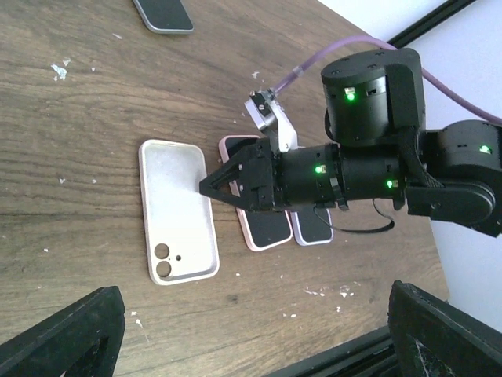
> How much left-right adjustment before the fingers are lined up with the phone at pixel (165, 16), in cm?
Left: 11.6 cm.
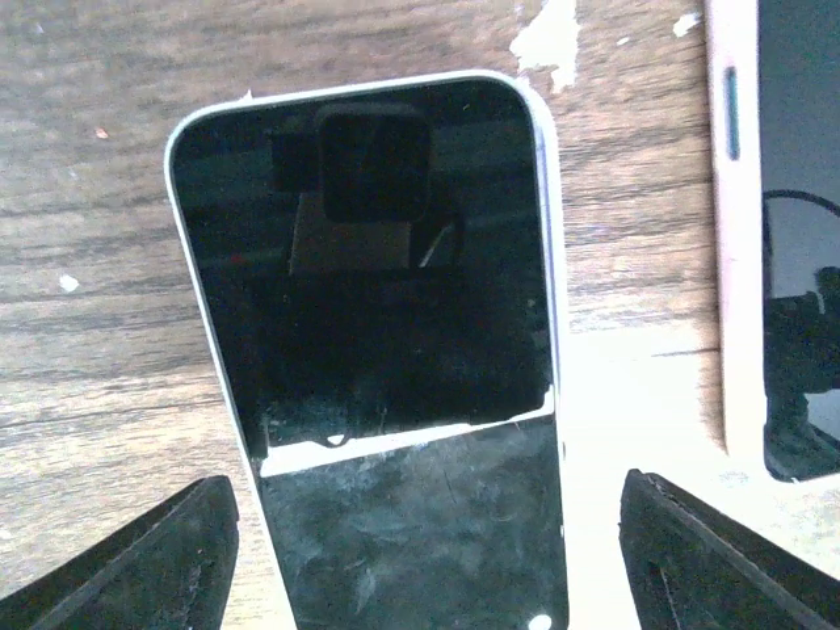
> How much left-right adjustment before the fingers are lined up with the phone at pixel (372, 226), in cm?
Left: 1.1 cm.
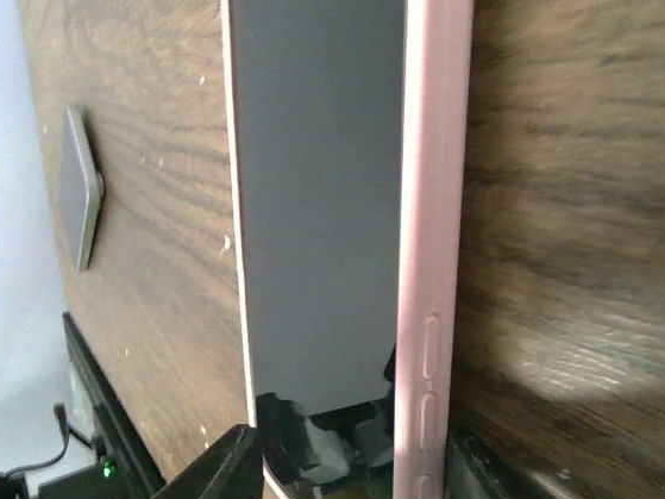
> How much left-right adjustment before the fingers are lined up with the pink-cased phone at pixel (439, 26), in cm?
Right: 1.1 cm.
